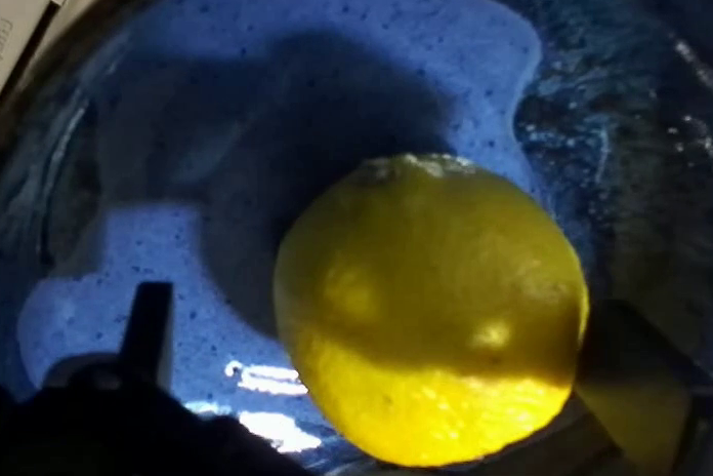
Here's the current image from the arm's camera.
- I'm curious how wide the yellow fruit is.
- 2.5 in.
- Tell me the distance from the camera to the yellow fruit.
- 5.8 in.
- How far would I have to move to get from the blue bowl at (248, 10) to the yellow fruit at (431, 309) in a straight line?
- 2.8 in.
